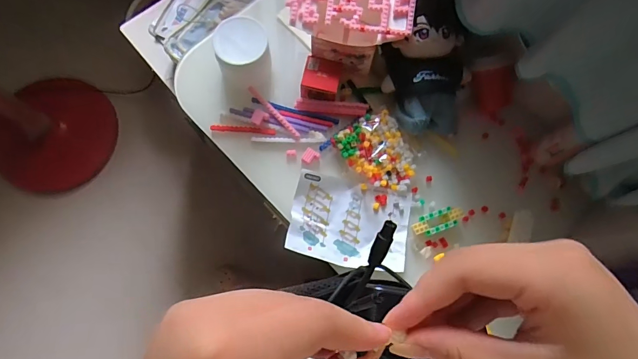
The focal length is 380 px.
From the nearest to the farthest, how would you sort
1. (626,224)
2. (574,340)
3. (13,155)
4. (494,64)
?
(574,340), (626,224), (494,64), (13,155)

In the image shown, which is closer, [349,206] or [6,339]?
[349,206]

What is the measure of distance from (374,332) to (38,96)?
4.610 feet

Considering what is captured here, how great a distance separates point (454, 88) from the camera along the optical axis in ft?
1.798

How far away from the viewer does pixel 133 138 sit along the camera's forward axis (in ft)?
4.361

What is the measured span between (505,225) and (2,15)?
152.3 cm

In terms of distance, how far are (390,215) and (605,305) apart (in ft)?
1.339

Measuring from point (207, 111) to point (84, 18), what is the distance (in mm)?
1091

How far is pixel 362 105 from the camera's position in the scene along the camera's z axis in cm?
56.9

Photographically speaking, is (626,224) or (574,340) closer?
(574,340)

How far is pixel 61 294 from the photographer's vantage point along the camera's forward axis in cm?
129.3

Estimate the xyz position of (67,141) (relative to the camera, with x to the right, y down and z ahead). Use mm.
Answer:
(-848, -127, 1272)

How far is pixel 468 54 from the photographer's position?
54.7 centimetres

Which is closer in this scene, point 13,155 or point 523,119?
point 523,119

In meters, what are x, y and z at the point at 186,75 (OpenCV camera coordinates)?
(-0.203, -0.160, 0.581)

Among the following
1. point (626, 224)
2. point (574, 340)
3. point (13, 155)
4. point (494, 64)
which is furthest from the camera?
point (13, 155)

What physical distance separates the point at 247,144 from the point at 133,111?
95.0 centimetres

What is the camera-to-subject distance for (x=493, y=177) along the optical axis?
0.567m

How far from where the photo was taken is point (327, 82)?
0.548 meters

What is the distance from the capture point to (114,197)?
1.343 metres

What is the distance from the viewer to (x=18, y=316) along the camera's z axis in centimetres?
127.7

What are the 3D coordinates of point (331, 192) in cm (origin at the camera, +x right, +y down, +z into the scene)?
(1.8, 1.9, 54.4)
